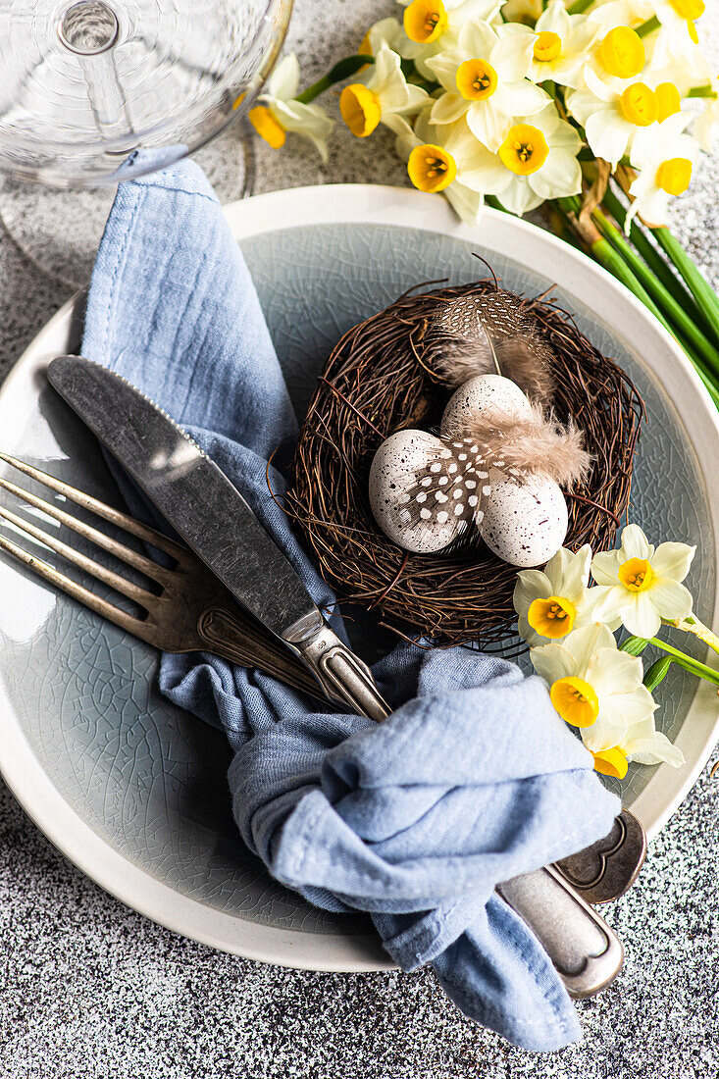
the knife handle located at (x=527, y=891) actual length (inches) = 4.8
the bird nest located at (x=417, y=396) observed depth (inches) = 12.6
the bird nest located at (x=417, y=396) breadth (inches) = 3.9
the brown speckled feather located at (x=491, y=343) camera distance (inches) = 12.4
the white speckled egg located at (x=396, y=489) - width (inches) = 1.0
